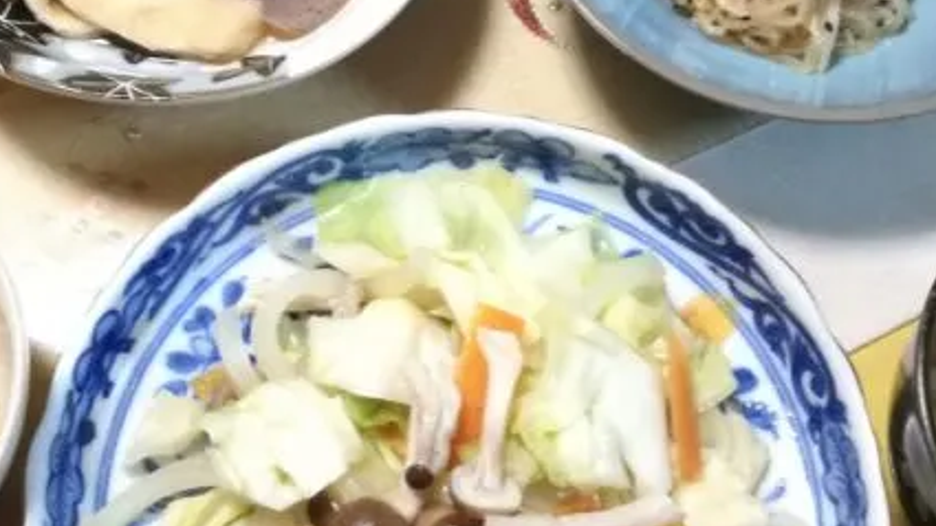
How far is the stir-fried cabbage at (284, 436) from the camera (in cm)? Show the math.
Opposite edges: (216, 475), (347, 411)
Actual span ≈ 3.3 cm
Span in pixels = √((347 - 216)² + (475 - 411)²) = 146 px
Focal length ≈ 1580 px
Distance = focal length · actual span / span in pixels = 1580 · 3.3 / 146 = 35.7 cm
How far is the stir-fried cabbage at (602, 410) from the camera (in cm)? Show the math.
Opposite edges: (592, 324), (592, 490)
Actual span ≈ 3.8 cm
Span in pixels = 490 - 324 = 166 px
Distance = focal length · actual span / span in pixels = 1580 · 3.8 / 166 = 36.2 cm
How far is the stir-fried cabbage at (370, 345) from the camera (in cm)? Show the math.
Opposite edges: (307, 347), (451, 347)
Actual span ≈ 3.4 cm
Span in pixels = 451 - 307 = 144 px
Distance = focal length · actual span / span in pixels = 1580 · 3.4 / 144 = 37.3 cm
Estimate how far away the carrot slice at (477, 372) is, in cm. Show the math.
Opposite edges: (511, 313), (452, 453)
Actual span ≈ 3.5 cm
Span in pixels = √((511 - 452)² + (453 - 313)²) = 152 px
Distance = focal length · actual span / span in pixels = 1580 · 3.5 / 152 = 36.4 cm
